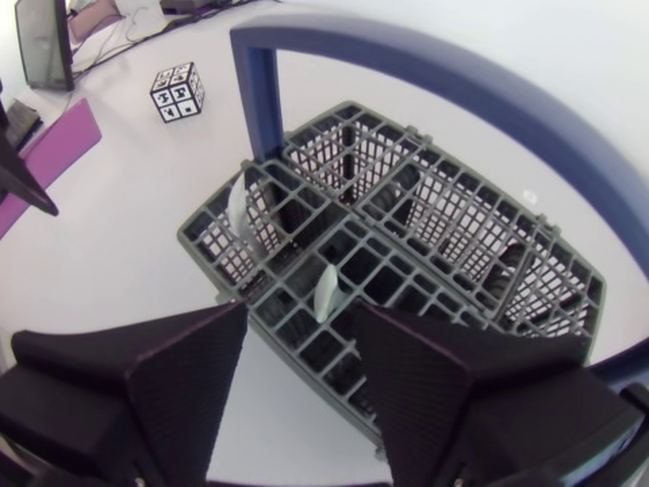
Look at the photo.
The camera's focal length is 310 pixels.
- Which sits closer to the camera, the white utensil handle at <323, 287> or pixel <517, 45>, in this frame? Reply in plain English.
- The white utensil handle at <323, 287>, by the look of it.
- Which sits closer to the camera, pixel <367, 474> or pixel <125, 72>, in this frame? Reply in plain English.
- Pixel <367, 474>, by the look of it.
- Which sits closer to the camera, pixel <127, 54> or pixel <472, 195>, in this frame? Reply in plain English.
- Pixel <472, 195>, by the look of it.
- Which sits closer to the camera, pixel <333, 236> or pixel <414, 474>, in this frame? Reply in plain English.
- Pixel <414, 474>, by the look of it.
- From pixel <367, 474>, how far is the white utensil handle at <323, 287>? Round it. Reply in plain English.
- That's roughly 7 in.
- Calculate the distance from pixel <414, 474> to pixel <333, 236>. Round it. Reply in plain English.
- Roughly 4 in.
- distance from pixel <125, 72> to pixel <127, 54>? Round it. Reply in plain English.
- Close to 5 in.
